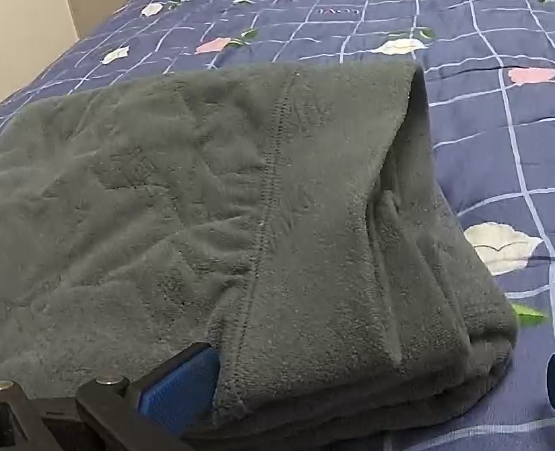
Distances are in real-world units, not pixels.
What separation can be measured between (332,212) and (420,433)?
0.079m

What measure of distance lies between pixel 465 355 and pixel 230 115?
13.9 centimetres

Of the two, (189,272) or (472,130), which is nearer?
(189,272)

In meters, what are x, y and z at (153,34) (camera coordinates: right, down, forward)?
(-0.186, -0.266, 0.668)

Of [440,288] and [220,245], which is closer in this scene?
[440,288]

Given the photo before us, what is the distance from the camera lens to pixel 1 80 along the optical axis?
1.412 meters

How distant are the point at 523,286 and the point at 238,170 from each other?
127 mm

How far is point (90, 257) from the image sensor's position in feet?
0.619

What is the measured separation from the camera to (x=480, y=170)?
26.0 centimetres

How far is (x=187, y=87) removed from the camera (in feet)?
0.764

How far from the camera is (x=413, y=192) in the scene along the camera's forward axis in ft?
0.574

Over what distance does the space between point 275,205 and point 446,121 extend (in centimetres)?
19.1

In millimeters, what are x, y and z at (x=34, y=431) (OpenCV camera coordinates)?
(-43, 33, 73)

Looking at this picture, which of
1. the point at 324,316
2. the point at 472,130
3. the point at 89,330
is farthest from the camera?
the point at 472,130

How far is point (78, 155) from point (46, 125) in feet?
0.203

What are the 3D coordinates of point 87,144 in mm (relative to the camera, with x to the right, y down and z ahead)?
(-95, -39, 235)

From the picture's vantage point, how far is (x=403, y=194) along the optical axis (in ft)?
0.570

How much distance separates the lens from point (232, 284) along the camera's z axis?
16.3cm

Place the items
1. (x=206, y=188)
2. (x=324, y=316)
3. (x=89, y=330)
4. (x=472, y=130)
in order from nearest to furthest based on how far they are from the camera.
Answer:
(x=324, y=316)
(x=89, y=330)
(x=206, y=188)
(x=472, y=130)

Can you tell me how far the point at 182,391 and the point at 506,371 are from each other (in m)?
0.112

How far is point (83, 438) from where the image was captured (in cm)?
8.5

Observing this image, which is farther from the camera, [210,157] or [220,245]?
[210,157]

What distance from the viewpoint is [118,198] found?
0.672 feet
